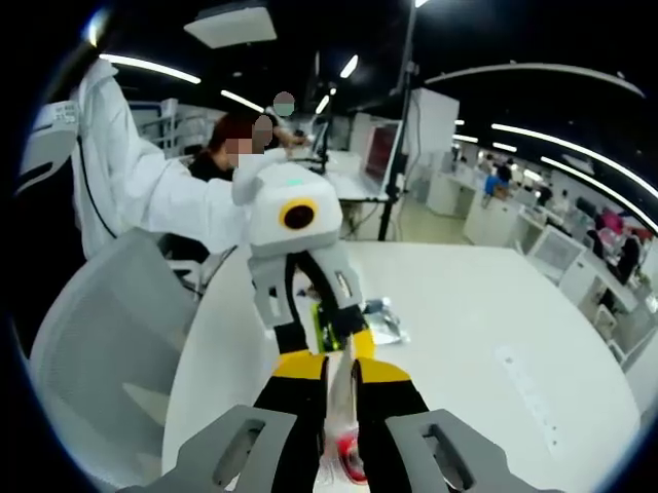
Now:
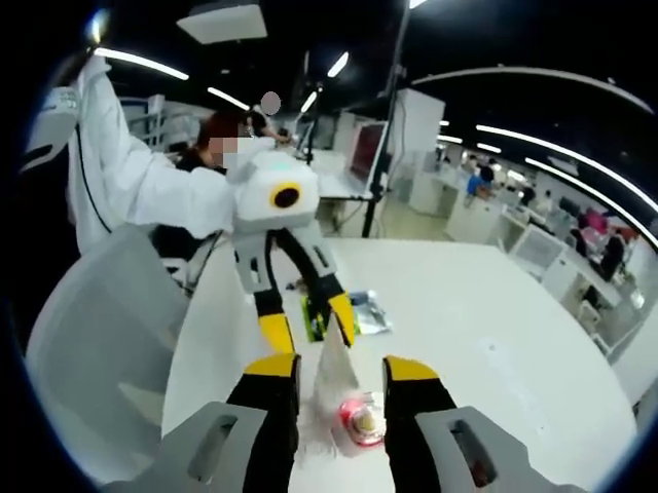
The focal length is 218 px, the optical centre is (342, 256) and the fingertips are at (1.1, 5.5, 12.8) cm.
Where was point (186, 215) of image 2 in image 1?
[203, 228]
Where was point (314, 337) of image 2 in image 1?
[324, 347]
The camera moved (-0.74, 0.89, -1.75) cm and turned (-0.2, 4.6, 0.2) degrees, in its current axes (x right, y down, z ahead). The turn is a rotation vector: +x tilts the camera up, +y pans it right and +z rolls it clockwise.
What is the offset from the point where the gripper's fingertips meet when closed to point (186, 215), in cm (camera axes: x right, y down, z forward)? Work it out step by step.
Same point in image 1: (203, 228)
Lens distortion: too large to triangulate
Estimated depth: about 22.9 cm
Right of the camera: about -20.4 cm
Down from the camera: about -5.4 cm
Offset = (right, down, depth) - fingertips = (-20.4, -5.4, 22.9) - (1.1, 5.5, 12.8) = (-21.5, -10.9, 10.1) cm
Would closing now pinch that exact spot? no
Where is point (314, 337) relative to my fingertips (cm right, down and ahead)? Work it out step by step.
Same point in image 1: (324, 347)
Lens distortion: small
Without the rotation = (324, 347) rotated by (0.2, -4.6, -0.2) degrees = (307, 347)
Parallax in y = 347 - 337 = 10 px
Pixels from centre = 347 - 256 = 91 px
Depth = (focal length * move down - pixels from centre * move ahead) / parallax = (218 * 0.89 - 91 * (-1.75)) / 10 = (194.02 - (-159.25)) / 10 = 353.27 / 10 = 35.3 cm
Right of the camera: about -4.7 cm
Down from the camera: about 13.9 cm
Offset = (right, down, depth) - fingertips = (-4.7, 13.9, 35.3) - (1.1, 5.5, 12.8) = (-5.8, 8.4, 22.5) cm
Would closing now pinch that exact spot? no
